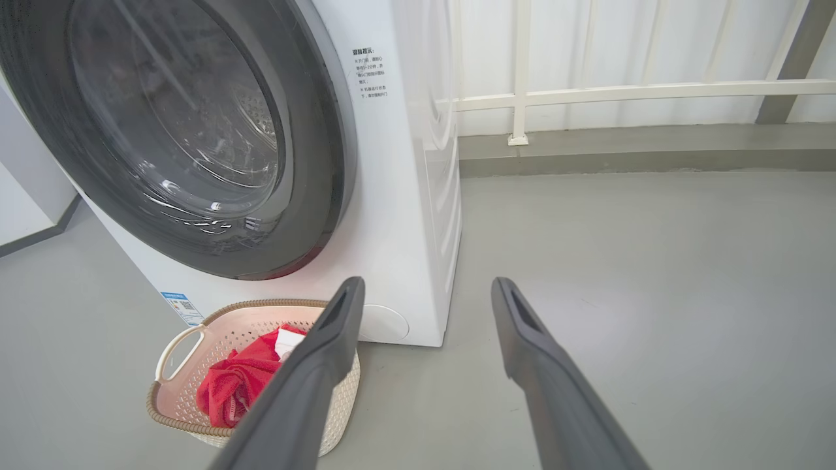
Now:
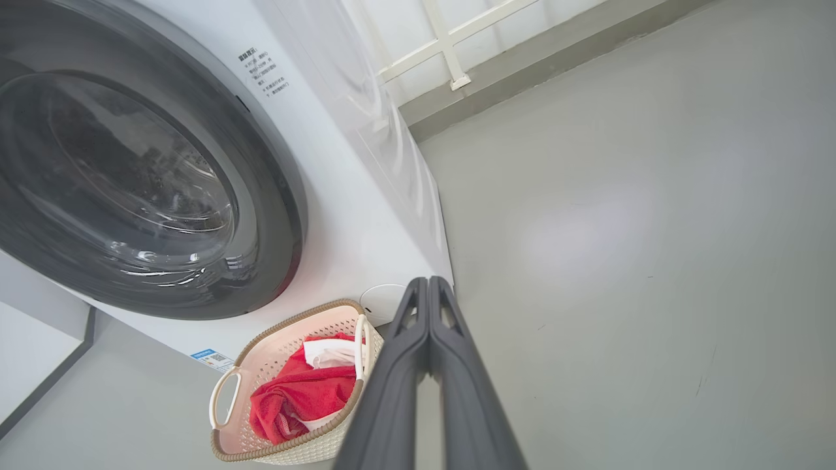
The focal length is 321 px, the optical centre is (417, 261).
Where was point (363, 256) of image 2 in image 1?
[377, 272]
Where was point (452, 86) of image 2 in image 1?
[509, 141]
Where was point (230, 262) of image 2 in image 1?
[248, 221]
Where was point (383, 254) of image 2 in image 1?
[396, 278]
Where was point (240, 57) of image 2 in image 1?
[354, 51]
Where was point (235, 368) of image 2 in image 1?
[202, 326]
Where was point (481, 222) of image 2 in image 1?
[492, 280]
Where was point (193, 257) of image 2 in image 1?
[215, 206]
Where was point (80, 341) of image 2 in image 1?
[52, 223]
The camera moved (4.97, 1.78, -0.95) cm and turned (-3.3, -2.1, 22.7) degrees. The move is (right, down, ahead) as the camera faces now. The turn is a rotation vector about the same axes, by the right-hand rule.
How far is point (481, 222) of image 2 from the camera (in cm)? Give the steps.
In image 1: (492, 280)
Lens distortion: small
With the camera's turn undone = (492, 280) rotated by (3.3, 2.1, -22.7) degrees = (502, 229)
Parallax in x = 502 - 481 = 21 px
Pixels from centre = 502 - 417 = 85 px
Depth = (focal length · move right - pixels from centre · move ahead) / parallax = (321 · 4.97 - 85 · (-0.95)) / 21 = (1595.37 - (-80.75)) / 21 = 1676.12 / 21 = 79.8 cm
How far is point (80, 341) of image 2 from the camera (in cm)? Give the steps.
In image 1: (52, 223)
Lens distortion: too large to triangulate
Estimated depth ≈ 145.7 cm
